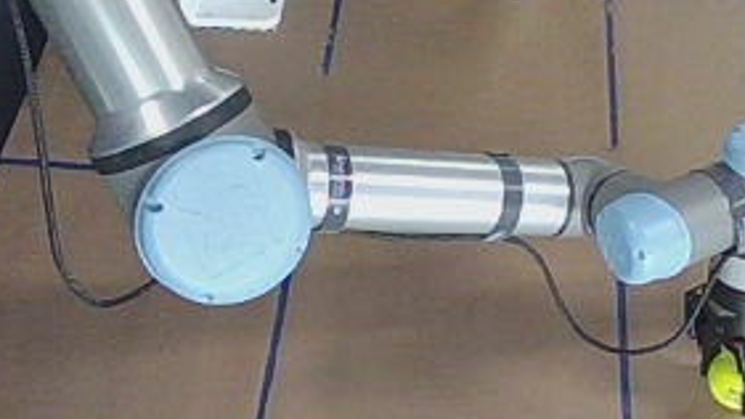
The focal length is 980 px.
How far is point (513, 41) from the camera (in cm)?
140.5
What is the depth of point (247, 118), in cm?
65.6
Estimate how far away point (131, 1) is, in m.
0.61
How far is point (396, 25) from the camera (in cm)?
141.7
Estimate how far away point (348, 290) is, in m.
1.16
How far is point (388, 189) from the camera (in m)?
0.84
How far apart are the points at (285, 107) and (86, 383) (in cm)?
44.8
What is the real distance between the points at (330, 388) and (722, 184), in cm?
49.2
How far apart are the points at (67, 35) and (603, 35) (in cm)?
92.8
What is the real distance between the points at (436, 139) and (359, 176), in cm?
46.7
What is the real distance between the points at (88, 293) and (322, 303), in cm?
27.4
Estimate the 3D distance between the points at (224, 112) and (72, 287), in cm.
62.1
